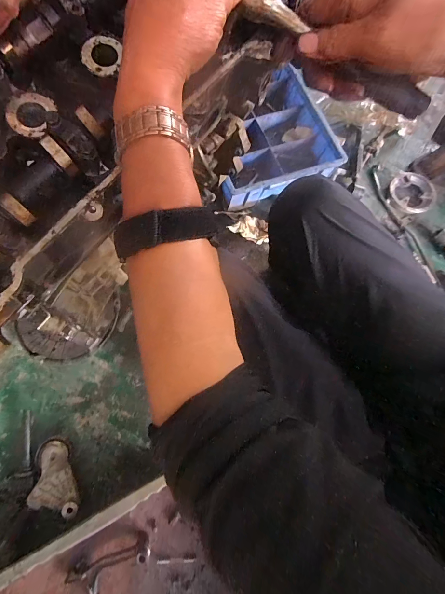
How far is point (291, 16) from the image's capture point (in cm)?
23.5

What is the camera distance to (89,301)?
1.640 feet

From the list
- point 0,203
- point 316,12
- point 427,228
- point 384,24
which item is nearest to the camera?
point 0,203

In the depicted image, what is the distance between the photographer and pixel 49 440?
2.019 feet

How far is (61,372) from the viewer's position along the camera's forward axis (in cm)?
66.3

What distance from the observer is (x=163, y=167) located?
0.181 metres

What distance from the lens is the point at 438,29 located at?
0.718 ft

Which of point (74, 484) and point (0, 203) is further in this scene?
point (74, 484)

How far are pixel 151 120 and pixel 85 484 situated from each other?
2.295 feet

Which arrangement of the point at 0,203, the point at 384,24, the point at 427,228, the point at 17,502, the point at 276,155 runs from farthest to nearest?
the point at 427,228, the point at 276,155, the point at 17,502, the point at 384,24, the point at 0,203

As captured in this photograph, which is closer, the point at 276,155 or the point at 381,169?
the point at 276,155

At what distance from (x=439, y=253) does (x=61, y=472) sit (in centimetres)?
102.9

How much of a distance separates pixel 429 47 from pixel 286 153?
0.613 m

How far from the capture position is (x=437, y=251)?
2.813ft

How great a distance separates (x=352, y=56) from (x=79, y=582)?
0.877 m

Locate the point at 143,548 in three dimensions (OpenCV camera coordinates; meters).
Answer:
(-0.157, 0.459, 0.577)

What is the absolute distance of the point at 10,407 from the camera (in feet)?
2.060

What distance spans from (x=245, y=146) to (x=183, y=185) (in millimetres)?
371

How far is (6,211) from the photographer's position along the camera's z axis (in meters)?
0.191

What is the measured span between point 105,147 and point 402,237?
2.735 feet

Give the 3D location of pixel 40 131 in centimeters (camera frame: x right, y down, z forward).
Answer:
(-15.5, -13.9, 22.1)

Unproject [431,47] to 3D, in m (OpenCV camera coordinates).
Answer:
(0.142, -0.177, 0.222)
